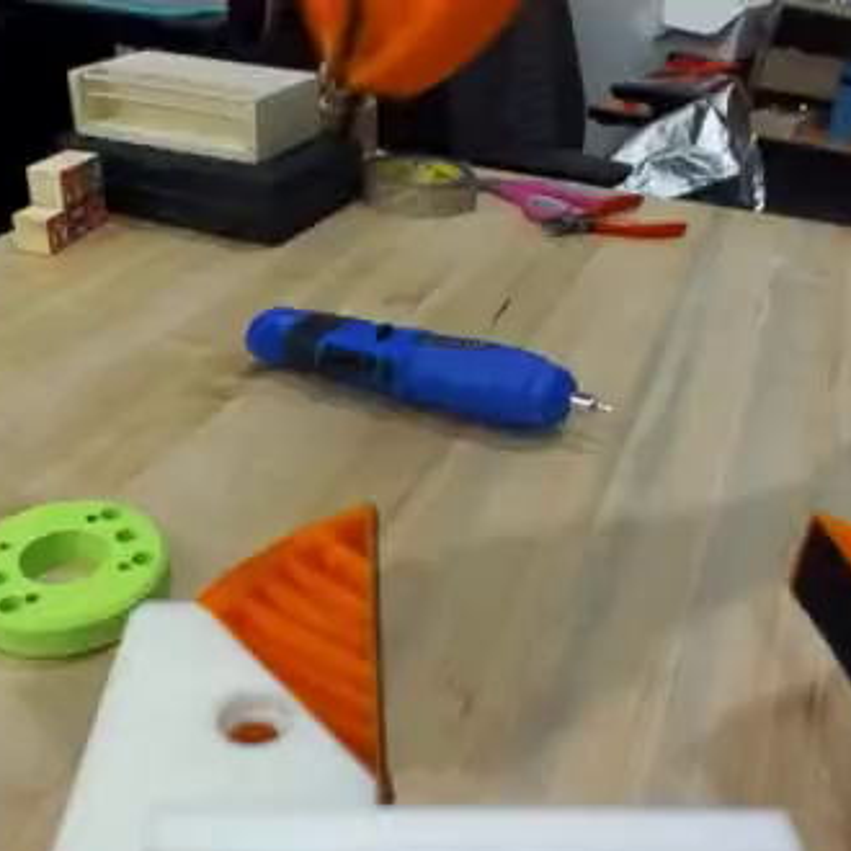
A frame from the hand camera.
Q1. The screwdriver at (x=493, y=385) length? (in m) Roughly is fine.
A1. It comes to about 0.23 m.

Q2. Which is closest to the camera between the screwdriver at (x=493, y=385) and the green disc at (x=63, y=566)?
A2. Closer: the green disc

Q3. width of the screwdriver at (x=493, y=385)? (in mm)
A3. My estimate is 42 mm.

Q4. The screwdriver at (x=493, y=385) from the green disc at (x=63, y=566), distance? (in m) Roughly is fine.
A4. About 0.25 m apart.

